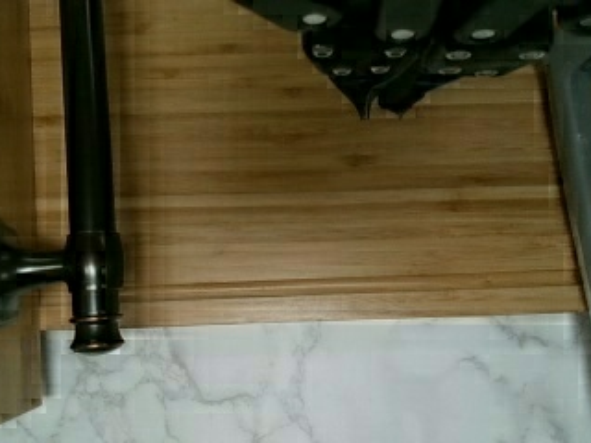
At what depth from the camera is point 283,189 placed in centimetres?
35.0

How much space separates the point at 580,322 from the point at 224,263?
0.221 meters

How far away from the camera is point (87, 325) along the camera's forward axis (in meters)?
0.268

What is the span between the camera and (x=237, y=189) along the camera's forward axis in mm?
349

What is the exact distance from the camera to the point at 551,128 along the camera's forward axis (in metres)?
0.358

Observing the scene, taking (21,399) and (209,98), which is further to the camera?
(209,98)

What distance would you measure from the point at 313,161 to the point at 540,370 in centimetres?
18.8

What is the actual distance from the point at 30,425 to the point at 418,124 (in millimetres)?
302

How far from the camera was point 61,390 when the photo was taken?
0.346 m

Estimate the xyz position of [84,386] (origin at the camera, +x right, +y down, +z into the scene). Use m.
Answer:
(-0.130, 0.102, 0.347)

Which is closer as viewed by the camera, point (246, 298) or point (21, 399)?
point (21, 399)

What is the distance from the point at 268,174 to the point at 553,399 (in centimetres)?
22.0

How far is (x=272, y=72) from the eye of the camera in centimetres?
35.9

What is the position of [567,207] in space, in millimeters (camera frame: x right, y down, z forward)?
(163, -8, 350)

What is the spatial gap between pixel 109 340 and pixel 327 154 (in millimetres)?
169

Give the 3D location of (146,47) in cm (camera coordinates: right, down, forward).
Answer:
(-9.4, -11.1, 35.7)

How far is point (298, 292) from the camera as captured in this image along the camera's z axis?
0.344 meters

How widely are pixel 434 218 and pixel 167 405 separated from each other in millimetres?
199

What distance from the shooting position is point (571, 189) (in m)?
0.342

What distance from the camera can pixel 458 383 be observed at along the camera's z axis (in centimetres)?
35.4
